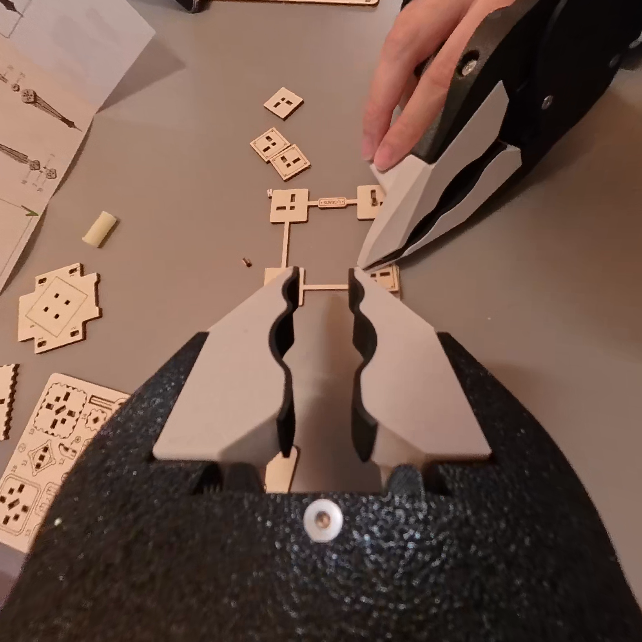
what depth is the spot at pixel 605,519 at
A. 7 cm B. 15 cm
B

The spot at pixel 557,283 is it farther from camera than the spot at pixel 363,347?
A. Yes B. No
A

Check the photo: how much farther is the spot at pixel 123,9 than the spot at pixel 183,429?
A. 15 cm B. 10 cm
A

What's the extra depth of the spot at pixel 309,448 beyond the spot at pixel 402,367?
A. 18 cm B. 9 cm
B

